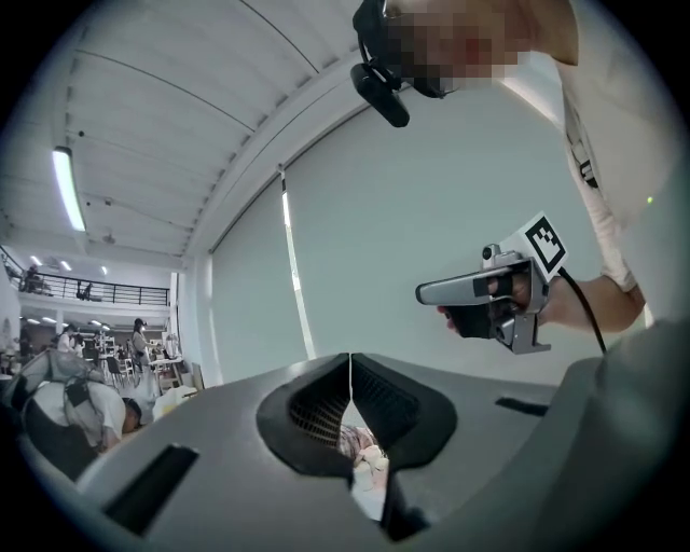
Q: Give the 3D distance separating the spot at pixel (x=402, y=209) and the spot at pixel (x=254, y=258).
A: About 1197 millimetres apart.
Q: How far does the spot at pixel (x=361, y=140) lie from the point of view of this shot?
A: 880 millimetres.
Q: Taking 1700 millimetres as the threshold, is the spot at pixel (x=253, y=278) beyond it from the camera? Yes or no?
A: no
Q: When you look at this picture and think about how far things are from the camera, which would you say is nearer, the spot at pixel (x=402, y=209) or the spot at pixel (x=232, y=168)?
A: Closer: the spot at pixel (x=402, y=209)
Q: The spot at pixel (x=249, y=211) further away than the spot at pixel (x=352, y=320)? Yes or no?
A: yes
Q: Q: distance between the spot at pixel (x=249, y=211) and the spot at pixel (x=361, y=140)?
A: Roughly 1255 millimetres in a straight line.
